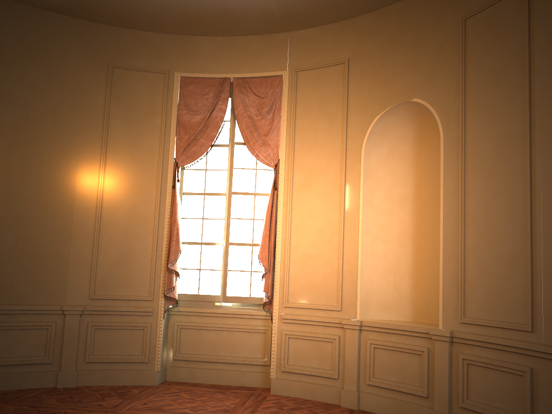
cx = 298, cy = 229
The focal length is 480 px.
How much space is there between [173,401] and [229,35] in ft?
14.2

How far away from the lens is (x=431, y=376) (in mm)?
4375

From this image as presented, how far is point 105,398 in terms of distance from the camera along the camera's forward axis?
16.1 ft

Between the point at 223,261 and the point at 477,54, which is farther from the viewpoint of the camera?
the point at 223,261

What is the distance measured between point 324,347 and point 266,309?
0.91 m

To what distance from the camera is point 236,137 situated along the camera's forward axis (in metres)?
5.91

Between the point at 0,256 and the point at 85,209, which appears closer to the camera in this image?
the point at 0,256

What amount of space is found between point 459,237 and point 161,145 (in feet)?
11.8

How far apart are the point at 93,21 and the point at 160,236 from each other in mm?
2708

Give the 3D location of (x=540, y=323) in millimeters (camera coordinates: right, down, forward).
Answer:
(1786, 696, 3515)

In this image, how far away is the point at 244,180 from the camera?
19.2 ft

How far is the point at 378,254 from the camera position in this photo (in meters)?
5.19

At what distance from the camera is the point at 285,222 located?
553 cm

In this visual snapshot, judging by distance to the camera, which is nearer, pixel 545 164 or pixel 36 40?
pixel 545 164

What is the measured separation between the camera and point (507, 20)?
4032 millimetres

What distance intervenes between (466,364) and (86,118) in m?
4.88

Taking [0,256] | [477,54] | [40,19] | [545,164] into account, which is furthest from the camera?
[40,19]

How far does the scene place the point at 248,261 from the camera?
577 centimetres

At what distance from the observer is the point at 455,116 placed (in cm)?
443

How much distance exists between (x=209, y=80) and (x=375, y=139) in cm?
224

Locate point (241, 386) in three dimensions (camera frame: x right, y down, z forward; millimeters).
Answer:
(-672, 1857, 5649)

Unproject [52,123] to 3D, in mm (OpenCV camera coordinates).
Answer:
(-2807, -1205, 5466)

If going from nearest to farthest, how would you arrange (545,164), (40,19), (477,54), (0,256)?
(545,164) → (477,54) → (0,256) → (40,19)
